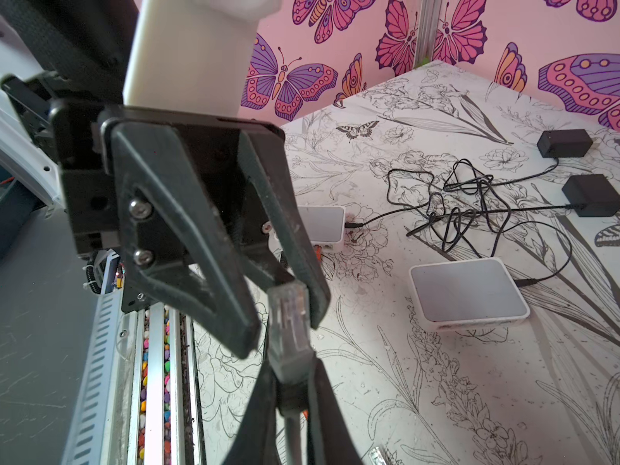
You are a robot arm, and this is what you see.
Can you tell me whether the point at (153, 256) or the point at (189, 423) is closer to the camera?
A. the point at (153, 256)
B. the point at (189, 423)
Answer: A
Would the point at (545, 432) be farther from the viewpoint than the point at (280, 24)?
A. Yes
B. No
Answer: B
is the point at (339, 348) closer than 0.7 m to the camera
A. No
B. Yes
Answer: B
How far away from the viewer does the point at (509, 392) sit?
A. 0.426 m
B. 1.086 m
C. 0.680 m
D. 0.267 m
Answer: D
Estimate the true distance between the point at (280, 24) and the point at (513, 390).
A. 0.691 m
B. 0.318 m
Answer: A
